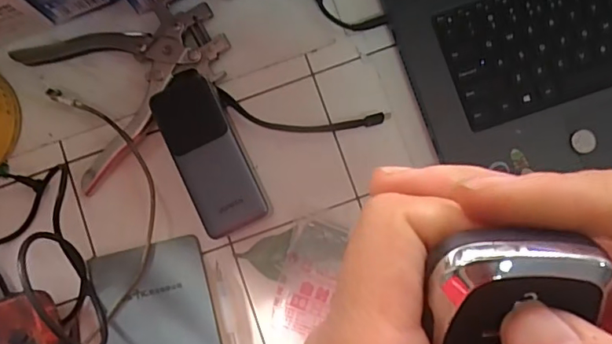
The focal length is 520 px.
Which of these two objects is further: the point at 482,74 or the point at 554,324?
the point at 482,74

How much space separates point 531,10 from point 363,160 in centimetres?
19.0

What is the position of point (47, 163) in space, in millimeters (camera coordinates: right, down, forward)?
(-235, -8, 468)

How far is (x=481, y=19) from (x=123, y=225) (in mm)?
356

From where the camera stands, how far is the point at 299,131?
0.46 m

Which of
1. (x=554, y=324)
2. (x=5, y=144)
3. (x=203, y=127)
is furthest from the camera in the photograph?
(x=5, y=144)

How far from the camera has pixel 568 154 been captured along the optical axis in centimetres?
42.8

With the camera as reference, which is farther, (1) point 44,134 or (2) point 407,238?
(1) point 44,134

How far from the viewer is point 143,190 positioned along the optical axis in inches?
17.94

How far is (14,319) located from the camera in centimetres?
41.4

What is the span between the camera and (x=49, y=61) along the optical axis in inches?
18.50

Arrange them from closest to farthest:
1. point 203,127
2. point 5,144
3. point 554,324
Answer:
point 554,324, point 203,127, point 5,144

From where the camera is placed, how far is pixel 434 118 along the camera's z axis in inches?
17.28

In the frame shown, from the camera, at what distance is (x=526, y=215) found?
10.6cm

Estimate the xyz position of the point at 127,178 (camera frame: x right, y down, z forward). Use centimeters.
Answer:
(-15.8, 0.6, 45.7)

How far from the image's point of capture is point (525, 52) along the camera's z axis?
43.8 cm

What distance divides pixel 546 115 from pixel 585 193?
36.5cm

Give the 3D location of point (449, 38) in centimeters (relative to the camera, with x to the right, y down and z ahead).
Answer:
(12.3, -11.4, 44.2)

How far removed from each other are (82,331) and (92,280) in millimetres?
42

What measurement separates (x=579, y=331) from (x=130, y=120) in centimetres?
42.1

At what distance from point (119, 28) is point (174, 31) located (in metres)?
0.07

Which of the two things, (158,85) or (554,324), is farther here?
(158,85)

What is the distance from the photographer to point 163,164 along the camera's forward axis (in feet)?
1.50
